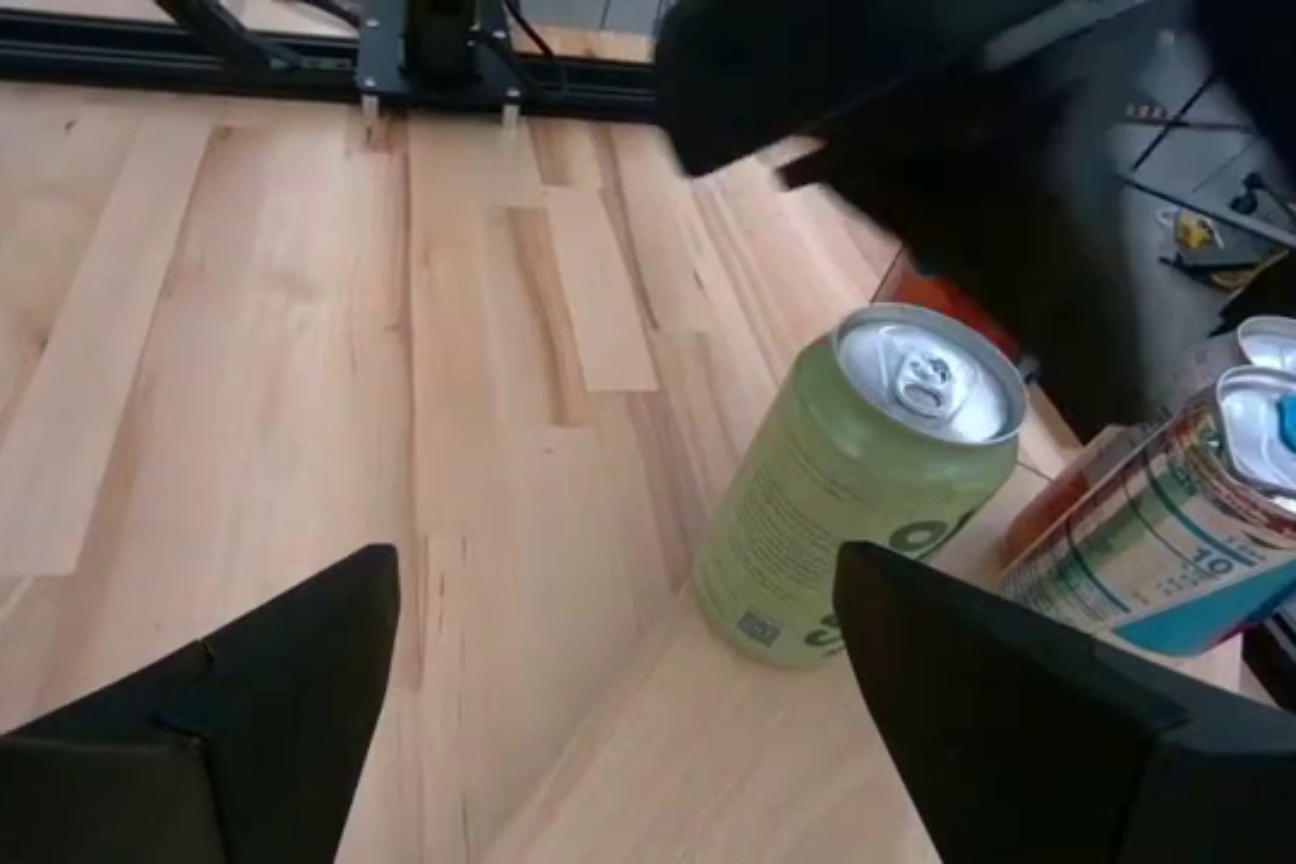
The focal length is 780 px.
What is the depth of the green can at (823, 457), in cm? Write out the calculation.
True size ~ 6.0 cm
Edge pixels: (770, 405), (922, 555)
Size in pixels = sqrt((922 - 770)**2 + (555 - 405)**2) = 214 px
Distance = focal length * true size / size in pixels = 780 * 6.0 / 214 = 21.9 cm
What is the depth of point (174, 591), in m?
0.316
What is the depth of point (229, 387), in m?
0.394
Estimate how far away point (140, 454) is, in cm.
35.9
